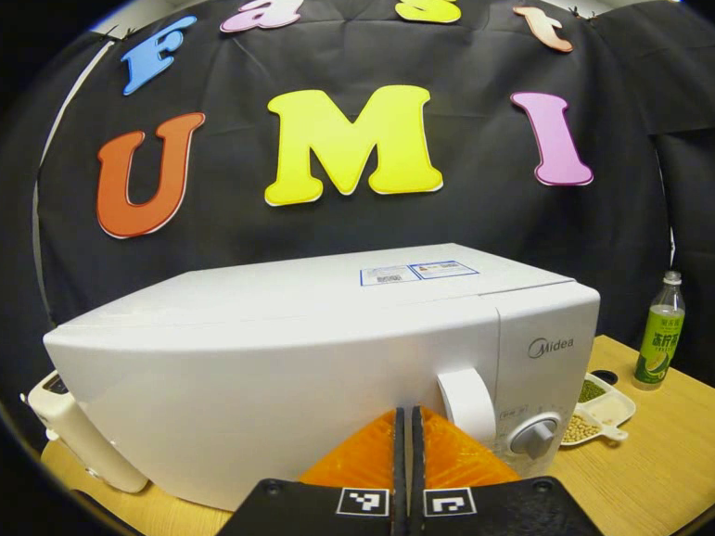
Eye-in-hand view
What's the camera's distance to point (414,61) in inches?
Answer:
20.3
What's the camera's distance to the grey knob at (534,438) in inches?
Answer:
5.2
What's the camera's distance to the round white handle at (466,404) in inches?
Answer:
4.4
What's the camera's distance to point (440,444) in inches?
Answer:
3.7
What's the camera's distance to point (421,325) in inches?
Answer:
4.9
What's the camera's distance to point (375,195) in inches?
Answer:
21.5
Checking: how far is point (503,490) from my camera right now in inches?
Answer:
2.1
